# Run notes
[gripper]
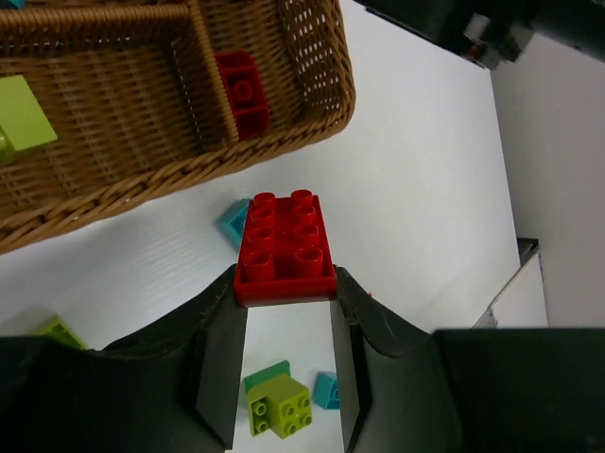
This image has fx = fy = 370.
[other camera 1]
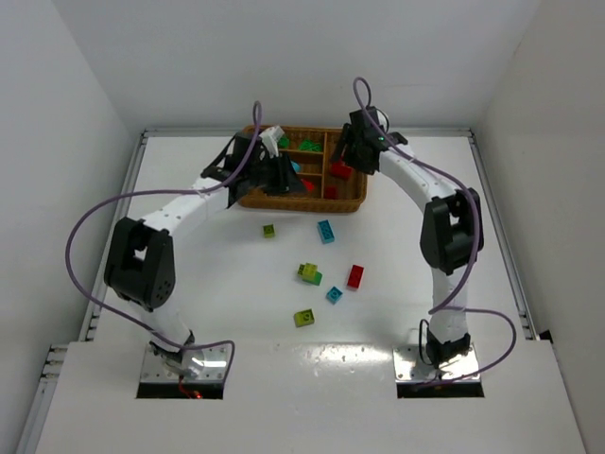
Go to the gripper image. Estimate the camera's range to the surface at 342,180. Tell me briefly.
About 399mm.
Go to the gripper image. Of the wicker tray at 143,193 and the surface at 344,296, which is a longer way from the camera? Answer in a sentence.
The wicker tray at 143,193 sits farther back.
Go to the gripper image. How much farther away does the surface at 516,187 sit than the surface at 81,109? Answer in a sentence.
Depth difference is 452mm.
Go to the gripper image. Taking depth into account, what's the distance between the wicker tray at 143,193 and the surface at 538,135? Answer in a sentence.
That's roughly 658mm.
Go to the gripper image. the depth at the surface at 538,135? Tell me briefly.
Looks like 629mm.
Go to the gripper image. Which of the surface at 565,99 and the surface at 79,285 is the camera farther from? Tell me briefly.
The surface at 565,99, I'd say.
